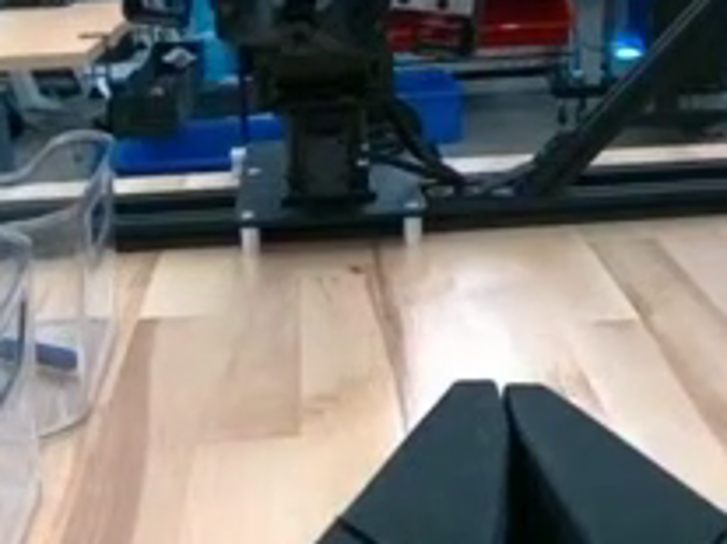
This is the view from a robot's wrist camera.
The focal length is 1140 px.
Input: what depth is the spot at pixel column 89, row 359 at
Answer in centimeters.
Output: 59.3 cm
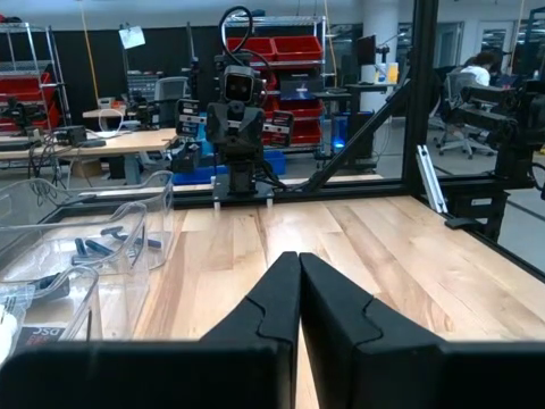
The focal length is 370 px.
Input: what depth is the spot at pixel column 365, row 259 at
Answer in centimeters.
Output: 52.3 cm
